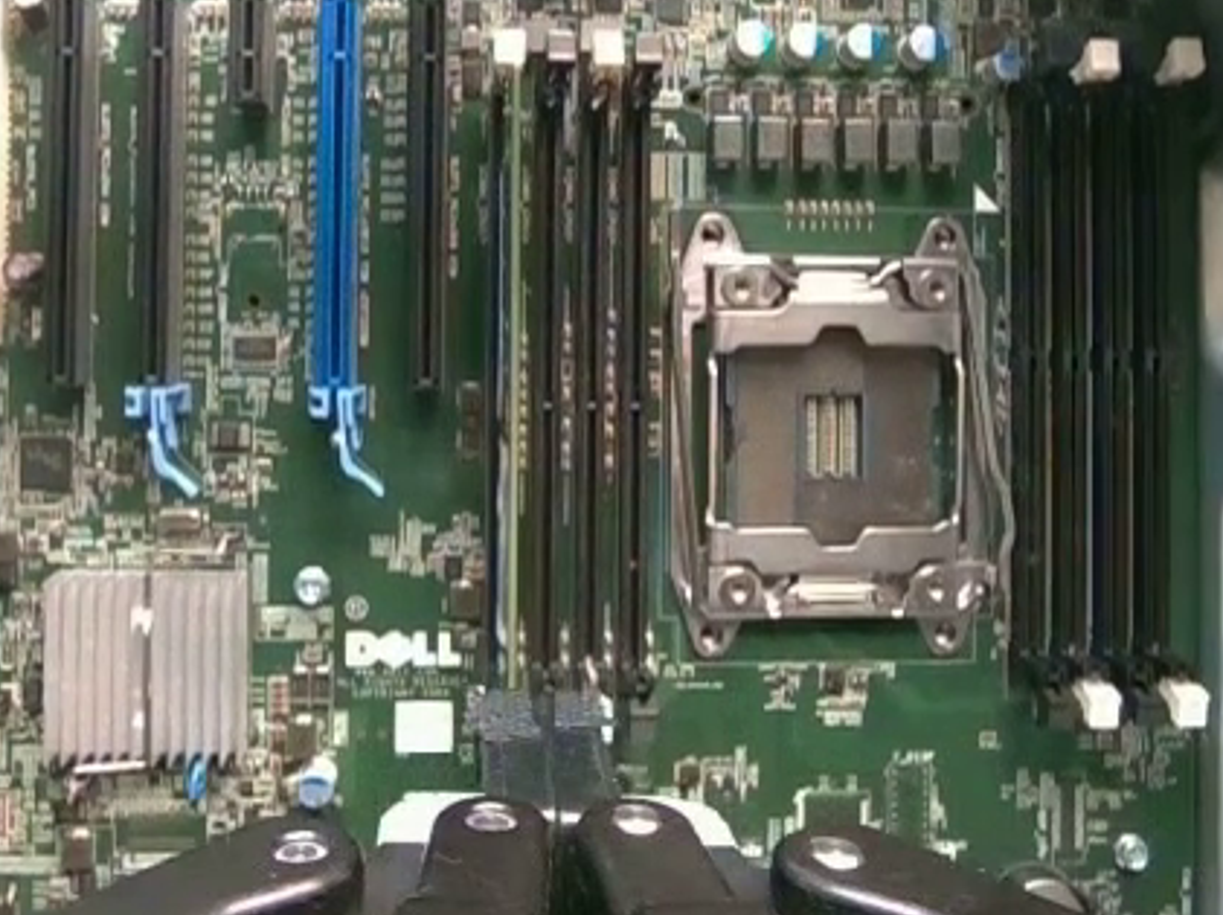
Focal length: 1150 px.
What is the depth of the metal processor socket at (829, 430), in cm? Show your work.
True size ≈ 8.5 cm
Endpoints: (827, 255), (832, 621)
Apparent size = √((832 − 827)² + (621 − 255)²) = 366 px
Depth = focal length × true size ÷ apparent size = 1150 × 8.5 ÷ 366 = 26.7 cm
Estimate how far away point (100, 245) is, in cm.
26.5
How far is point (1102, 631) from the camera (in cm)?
26.7
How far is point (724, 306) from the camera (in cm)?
26.5
